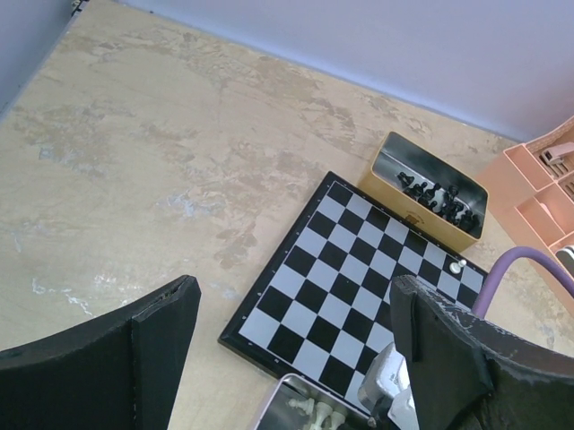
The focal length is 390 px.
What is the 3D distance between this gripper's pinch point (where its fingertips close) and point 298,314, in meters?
0.287

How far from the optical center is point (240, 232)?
47.6cm

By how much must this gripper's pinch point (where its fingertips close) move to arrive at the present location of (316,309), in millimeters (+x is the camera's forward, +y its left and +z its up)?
(284, -28, -80)

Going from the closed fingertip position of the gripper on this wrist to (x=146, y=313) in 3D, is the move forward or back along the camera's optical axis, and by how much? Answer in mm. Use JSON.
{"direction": "back", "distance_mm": 44}

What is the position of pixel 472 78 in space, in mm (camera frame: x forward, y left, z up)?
(707, -354, 261)

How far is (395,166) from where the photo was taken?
618mm

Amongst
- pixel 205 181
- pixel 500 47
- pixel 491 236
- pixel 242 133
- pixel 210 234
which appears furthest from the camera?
pixel 500 47

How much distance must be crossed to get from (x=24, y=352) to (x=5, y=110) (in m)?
0.506

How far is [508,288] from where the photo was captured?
0.556 metres

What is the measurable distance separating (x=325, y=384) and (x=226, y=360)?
104mm

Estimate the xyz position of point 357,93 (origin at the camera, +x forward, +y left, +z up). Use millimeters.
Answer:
(698, -130, 222)

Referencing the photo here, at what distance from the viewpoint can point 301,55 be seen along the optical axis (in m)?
0.701

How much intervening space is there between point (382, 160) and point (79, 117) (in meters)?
0.429

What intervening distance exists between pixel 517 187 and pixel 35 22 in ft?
2.399

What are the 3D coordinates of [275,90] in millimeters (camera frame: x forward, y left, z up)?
(633, 17, 204)

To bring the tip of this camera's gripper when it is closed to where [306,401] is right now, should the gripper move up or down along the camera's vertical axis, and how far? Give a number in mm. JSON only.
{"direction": "down", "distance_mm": 161}

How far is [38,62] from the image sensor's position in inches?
20.61

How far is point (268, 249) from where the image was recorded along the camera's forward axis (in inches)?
18.67

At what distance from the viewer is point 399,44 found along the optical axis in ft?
2.191

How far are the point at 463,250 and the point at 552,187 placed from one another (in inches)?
7.96

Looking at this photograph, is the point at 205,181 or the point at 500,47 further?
the point at 500,47

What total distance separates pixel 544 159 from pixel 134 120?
2.501 ft

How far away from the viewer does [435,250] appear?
0.532m

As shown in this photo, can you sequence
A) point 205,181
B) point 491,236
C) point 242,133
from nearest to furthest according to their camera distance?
point 205,181
point 242,133
point 491,236

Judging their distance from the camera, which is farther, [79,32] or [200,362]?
[79,32]

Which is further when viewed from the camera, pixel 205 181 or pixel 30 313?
pixel 205 181

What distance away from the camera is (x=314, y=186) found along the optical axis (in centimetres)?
54.8
